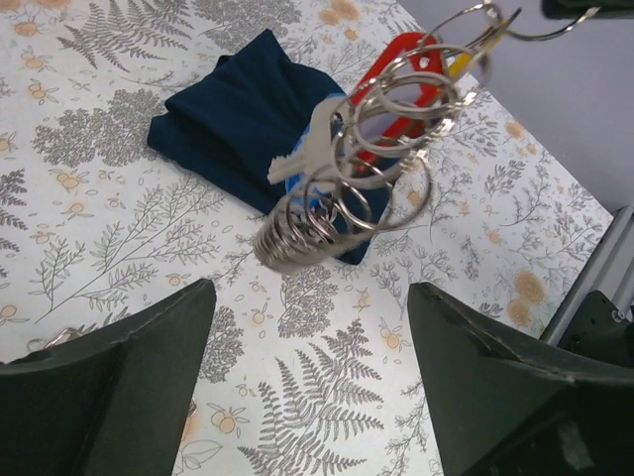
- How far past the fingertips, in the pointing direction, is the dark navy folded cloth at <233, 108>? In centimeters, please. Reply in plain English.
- To be level with the dark navy folded cloth at <233, 108>, the gripper must still advance 24.3 cm.
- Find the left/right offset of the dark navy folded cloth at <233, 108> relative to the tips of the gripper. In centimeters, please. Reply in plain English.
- Relative to the jaws, the side-to-side position of the dark navy folded cloth at <233, 108> is 7.5 cm left.
